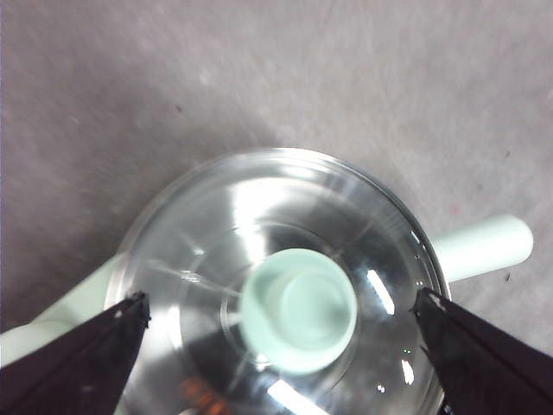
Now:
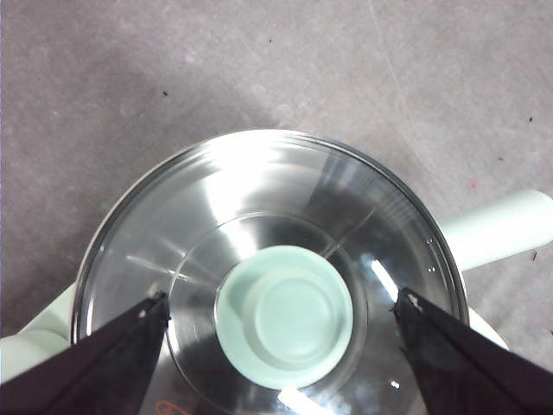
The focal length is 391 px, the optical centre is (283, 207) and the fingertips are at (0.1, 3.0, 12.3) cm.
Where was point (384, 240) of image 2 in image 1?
[379, 252]
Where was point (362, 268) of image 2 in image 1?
[358, 275]
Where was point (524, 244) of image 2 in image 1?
[501, 261]
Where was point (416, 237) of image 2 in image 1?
[408, 250]
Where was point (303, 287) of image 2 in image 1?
[322, 282]
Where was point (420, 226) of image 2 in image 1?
[412, 241]
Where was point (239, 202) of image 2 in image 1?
[252, 211]
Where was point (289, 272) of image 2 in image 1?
[309, 269]
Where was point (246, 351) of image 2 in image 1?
[268, 337]
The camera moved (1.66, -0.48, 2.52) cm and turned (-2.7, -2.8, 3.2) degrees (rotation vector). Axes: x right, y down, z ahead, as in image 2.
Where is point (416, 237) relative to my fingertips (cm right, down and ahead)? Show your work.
Match in image 1: (408, 250)
Lens distortion: small
Without the rotation = (408, 250) rotated by (2.7, 2.8, -3.2) degrees = (431, 224)
Shift in x = 431 - 416 = 15 px
Pixels from centre = 431 - 283 = 148 px
Depth = (focal length · move right - pixels from centre · move ahead) / shift = (391 · 1.66 - 148 · 2.52) / 15 = (649.06 - 372.96) / 15 = 276.1 / 15 = 18.4 cm
Right of the camera = (x - centre x) · depth / focal length = (416 - 283) · 18.4 / 391 = 6.3 cm
Down from the camera = (y - centre y) · depth / focal length = (237 - 207) · 18.4 / 391 = 1.4 cm
From the fingertips = (right, down, depth) - fingertips = (6.3, 1.4, 18.4) - (0.1, 3.0, 12.3) = (6.2, -1.6, 6.1) cm
Is that point where the fingertips would close? no
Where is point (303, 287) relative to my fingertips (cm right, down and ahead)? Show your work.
Match in image 1: (322, 282)
Lens distortion: small
Without the rotation = (322, 282) rotated by (2.7, 2.8, -3.2) degrees = (345, 261)
Shift in x = 345 - 303 = 42 px
Pixels from centre = 345 - 283 = 62 px
Depth = (focal length · move right - pixels from centre · move ahead) / shift = (391 · 1.66 - 62 · 2.52) / 42 = (649.06 - 156.24) / 42 = 492.82 / 42 = 11.7 cm
Right of the camera = (x - centre x) · depth / focal length = (303 - 283) · 11.7 / 391 = 0.6 cm
Down from the camera = (y - centre y) · depth / focal length = (287 - 207) · 11.7 / 391 = 2.4 cm
From the fingertips = (right, down, depth) - fingertips = (0.6, 2.4, 11.7) - (0.1, 3.0, 12.3) = (0.5, -0.6, -0.6) cm
Is that point where the fingertips would close? yes
